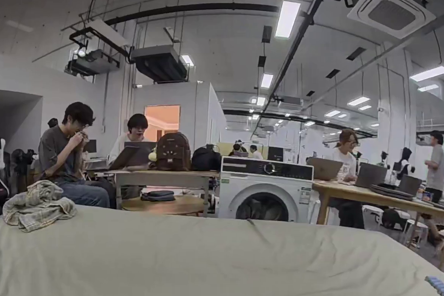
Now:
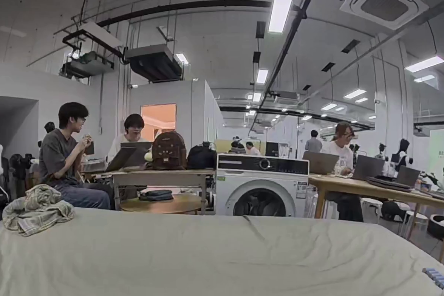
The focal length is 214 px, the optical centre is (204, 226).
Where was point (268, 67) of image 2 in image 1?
[273, 72]
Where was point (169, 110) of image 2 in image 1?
[173, 111]
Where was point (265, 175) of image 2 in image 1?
[269, 179]
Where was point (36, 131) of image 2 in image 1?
[38, 127]
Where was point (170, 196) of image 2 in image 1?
[172, 197]
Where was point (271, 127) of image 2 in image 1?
[273, 132]
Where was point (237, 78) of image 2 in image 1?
[242, 81]
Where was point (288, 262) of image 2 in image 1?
[293, 267]
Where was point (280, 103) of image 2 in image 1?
[283, 108]
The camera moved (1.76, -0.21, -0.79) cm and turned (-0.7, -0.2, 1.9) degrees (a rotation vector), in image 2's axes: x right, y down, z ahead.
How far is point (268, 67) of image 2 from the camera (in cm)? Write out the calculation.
Same point in image 1: (273, 72)
Lens distortion: too large to triangulate
Estimated depth ≈ 568.6 cm
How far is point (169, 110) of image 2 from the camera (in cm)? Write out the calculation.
Same point in image 1: (173, 111)
Lens distortion: too large to triangulate
Estimated depth ≈ 561.1 cm
